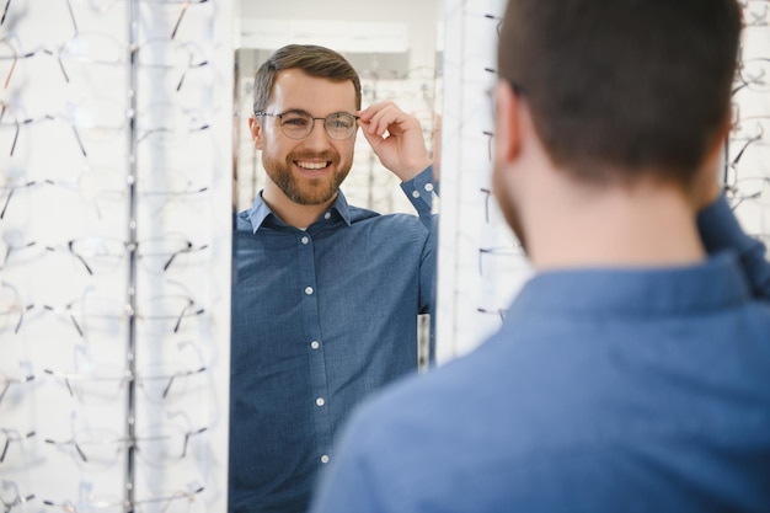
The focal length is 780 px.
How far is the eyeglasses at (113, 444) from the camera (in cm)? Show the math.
Edges: (49, 447), (207, 439)
Actual size ≈ 20.7 cm
Apparent size = sqrt((207 - 49)^2 + (447 - 439)^2) = 158 px
Distance = focal length * actual size / apparent size = 780 * 20.7 / 158 = 102.2 cm
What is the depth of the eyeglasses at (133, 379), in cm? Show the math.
Edges: (46, 374), (207, 372)
Actual size ≈ 20.8 cm
Apparent size = sqrt((207 - 46)^2 + (374 - 372)^2) = 161 px
Distance = focal length * actual size / apparent size = 780 * 20.8 / 161 = 100.8 cm
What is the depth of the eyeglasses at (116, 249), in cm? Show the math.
Edges: (45, 249), (209, 245)
Actual size ≈ 21.1 cm
Apparent size = sqrt((209 - 45)^2 + (249 - 245)^2) = 164 px
Distance = focal length * actual size / apparent size = 780 * 21.1 / 164 = 100.4 cm
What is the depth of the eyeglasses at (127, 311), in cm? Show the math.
Edges: (48, 312), (205, 307)
Actual size ≈ 20.2 cm
Apparent size = sqrt((205 - 48)^2 + (312 - 307)^2) = 157 px
Distance = focal length * actual size / apparent size = 780 * 20.2 / 157 = 100.4 cm
